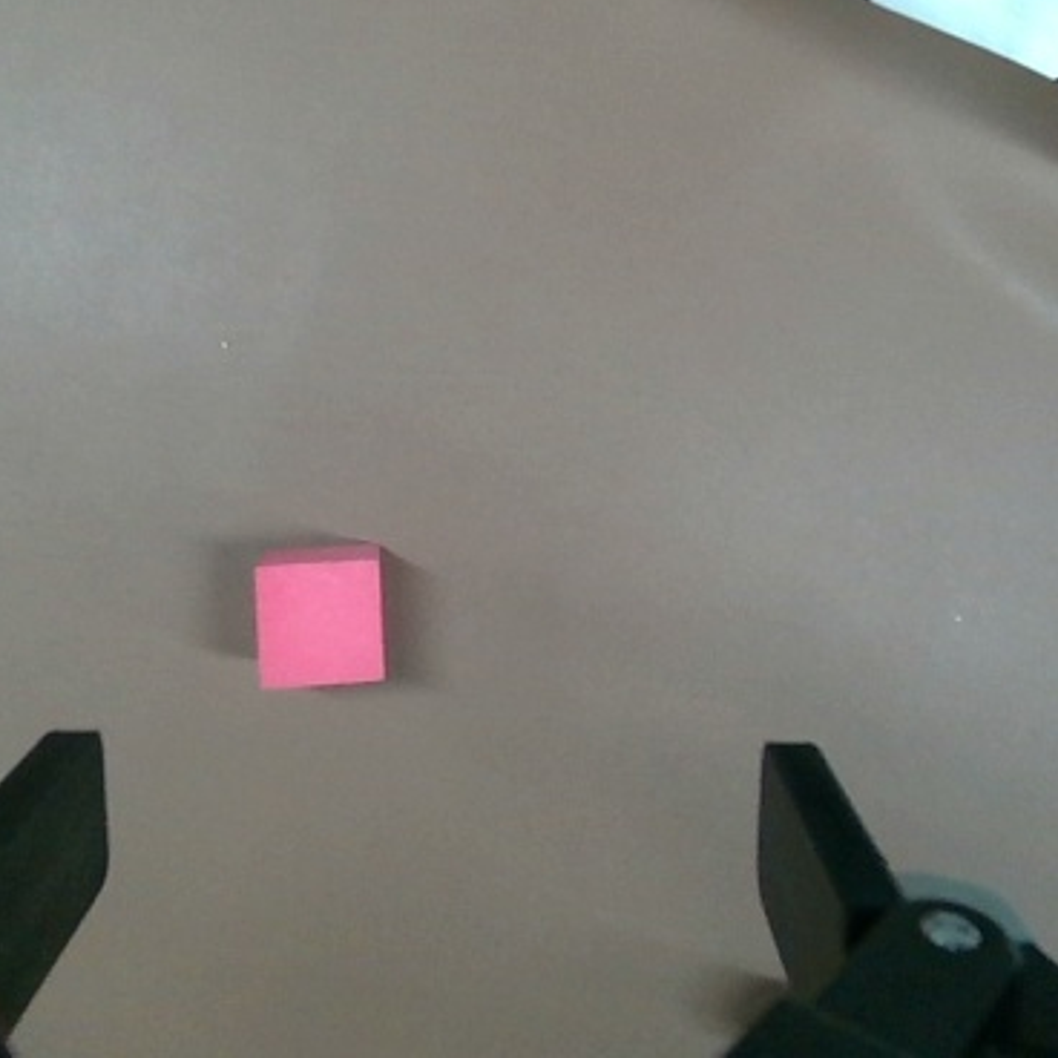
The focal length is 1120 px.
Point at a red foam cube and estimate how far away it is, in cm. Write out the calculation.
Pixel: (320, 622)
Endpoints: (257, 619), (386, 612)
Size in pixels = √((386 − 257)² + (619 − 612)²) = 129 px
Real size ≈ 6.1 cm
Depth = focal length × real size / size in pixels = 1120 × 6.1 / 129 = 53.0 cm
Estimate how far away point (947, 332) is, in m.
0.63
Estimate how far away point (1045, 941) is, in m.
0.62
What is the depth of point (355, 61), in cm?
60.2
